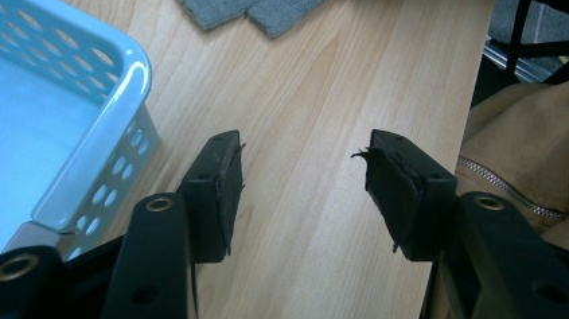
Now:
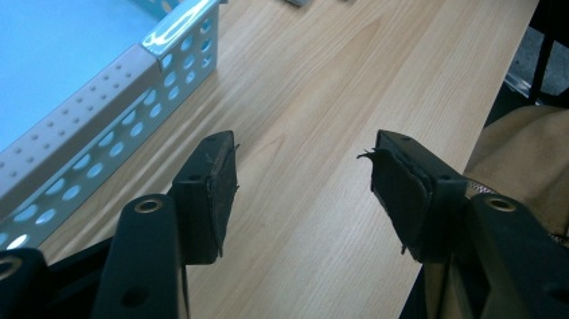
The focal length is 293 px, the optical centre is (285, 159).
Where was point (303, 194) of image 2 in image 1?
[284, 268]
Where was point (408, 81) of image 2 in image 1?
[377, 107]
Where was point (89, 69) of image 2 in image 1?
[0, 175]
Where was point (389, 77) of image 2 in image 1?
[357, 106]
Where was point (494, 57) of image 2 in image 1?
[463, 58]
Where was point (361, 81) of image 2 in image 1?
[327, 118]
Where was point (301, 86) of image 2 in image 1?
[262, 140]
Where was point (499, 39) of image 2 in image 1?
[465, 36]
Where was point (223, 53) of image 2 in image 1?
[165, 117]
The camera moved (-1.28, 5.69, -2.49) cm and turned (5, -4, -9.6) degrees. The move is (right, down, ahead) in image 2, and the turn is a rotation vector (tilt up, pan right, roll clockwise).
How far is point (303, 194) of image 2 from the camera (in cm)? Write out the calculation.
Same point in image 1: (284, 268)
Lens distortion: small
With the camera's turn undone = (284, 268) rotated by (-5, 4, 9.6) degrees = (284, 298)
Shift in y = 298 − 194 = 104 px
Pixels from centre = 298 − 159 = 139 px
Depth = (focal length × move down − pixels from centre × move ahead) / shift = (293 × 5.69 − 139 × (-2.49)) / 104 = (1667.17 − (-346.11)) / 104 = 2013.28 / 104 = 19.4 cm
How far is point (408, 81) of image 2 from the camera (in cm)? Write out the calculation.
Same point in image 1: (377, 107)
Lens distortion: small
With the camera's turn undone = (377, 107) rotated by (-5, 4, 9.6) degrees = (404, 150)
Shift in y = 150 − 81 = 69 px
Pixels from centre = 150 − 159 = -9 px
Depth = (focal length × move down − pixels from centre × move ahead) / shift = (293 × 5.69 − (-9) × (-2.49)) / 69 = (1667.17 − 22.41) / 69 = 1644.76 / 69 = 23.8 cm
